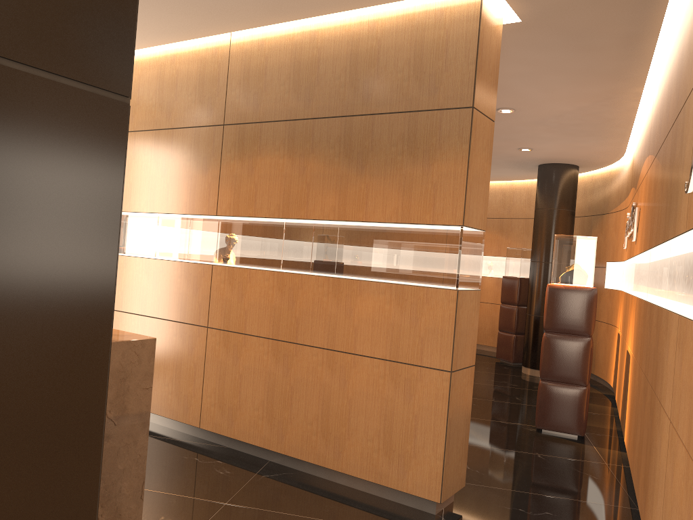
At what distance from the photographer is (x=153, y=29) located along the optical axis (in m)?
4.86

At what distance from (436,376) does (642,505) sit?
151 cm

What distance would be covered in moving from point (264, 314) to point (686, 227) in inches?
114

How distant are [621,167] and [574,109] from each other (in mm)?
3159

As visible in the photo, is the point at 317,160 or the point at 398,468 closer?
the point at 398,468

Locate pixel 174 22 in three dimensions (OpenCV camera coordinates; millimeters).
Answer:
(-1331, -1846, 4658)

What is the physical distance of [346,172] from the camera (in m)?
4.25

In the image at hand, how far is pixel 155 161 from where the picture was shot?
536 centimetres

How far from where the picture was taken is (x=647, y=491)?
3539 mm

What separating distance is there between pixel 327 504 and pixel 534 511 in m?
1.40

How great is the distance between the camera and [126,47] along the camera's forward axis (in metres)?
0.92

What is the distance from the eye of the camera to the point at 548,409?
19.7ft

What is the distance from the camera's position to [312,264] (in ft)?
14.4

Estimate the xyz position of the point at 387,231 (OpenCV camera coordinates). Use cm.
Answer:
(28, -19, 406)

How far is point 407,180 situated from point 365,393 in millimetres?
1470

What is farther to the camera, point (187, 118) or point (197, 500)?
point (187, 118)

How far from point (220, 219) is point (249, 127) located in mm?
774

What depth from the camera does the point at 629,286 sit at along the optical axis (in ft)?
22.3

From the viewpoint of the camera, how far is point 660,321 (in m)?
3.62

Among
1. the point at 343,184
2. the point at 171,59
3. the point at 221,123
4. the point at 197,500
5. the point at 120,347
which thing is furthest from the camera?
the point at 171,59

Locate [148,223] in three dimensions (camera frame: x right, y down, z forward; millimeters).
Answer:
(-1775, -331, 5381)

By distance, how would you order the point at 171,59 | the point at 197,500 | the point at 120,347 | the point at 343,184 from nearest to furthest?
1. the point at 120,347
2. the point at 197,500
3. the point at 343,184
4. the point at 171,59

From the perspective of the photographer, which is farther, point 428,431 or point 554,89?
point 554,89
